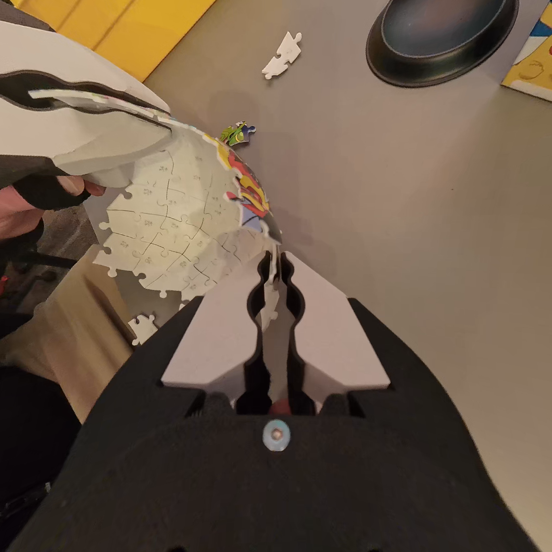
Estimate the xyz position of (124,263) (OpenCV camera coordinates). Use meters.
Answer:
(-0.110, -0.009, 0.169)

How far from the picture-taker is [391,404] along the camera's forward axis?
0.195 ft

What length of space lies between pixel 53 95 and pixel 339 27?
0.222 metres

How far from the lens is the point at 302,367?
0.070 metres

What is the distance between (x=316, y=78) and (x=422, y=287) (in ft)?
0.633

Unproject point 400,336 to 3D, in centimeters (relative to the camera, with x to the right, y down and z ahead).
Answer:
(8.0, 3.9, 14.8)

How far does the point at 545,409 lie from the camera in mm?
120

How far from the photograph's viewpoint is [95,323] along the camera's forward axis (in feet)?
0.880

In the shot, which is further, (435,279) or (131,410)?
(435,279)

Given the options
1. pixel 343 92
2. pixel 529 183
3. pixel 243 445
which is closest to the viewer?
pixel 243 445

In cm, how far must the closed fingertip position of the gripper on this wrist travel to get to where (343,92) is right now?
14.9

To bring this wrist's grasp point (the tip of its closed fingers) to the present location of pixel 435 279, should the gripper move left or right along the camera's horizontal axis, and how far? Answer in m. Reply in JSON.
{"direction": "right", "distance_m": 0.100}

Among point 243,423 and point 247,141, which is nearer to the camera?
point 243,423

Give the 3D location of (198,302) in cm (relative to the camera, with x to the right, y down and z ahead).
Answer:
(-3.0, 1.1, 9.1)

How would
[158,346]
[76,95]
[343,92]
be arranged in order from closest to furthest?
[158,346] → [76,95] → [343,92]

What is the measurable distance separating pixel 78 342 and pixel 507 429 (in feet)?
1.237

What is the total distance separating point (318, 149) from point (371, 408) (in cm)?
18.9

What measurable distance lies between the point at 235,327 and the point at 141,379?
31mm

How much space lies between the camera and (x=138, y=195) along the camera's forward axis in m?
0.161

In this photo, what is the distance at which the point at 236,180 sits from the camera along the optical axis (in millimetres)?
108

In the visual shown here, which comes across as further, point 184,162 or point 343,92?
point 343,92

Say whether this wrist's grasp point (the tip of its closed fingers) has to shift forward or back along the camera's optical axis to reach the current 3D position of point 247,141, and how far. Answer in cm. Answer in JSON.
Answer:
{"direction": "forward", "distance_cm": 5.9}

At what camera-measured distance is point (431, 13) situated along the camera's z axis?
0.158 meters

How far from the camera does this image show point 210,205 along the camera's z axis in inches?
6.32

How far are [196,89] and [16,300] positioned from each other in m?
2.010

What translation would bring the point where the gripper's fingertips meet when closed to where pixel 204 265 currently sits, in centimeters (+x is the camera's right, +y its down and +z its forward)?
(-5.4, 0.7, 2.2)

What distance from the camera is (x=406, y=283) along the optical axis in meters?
0.152
